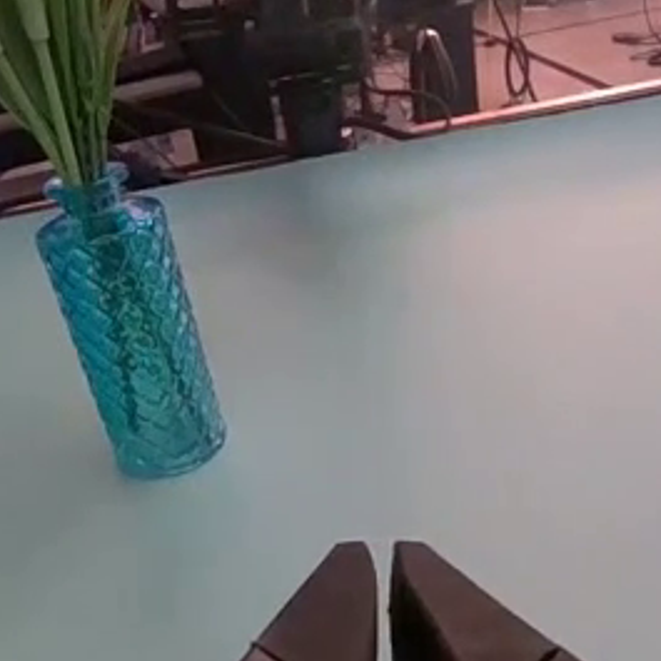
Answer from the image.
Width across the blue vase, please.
1.9 in
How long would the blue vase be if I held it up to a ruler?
4.8 in
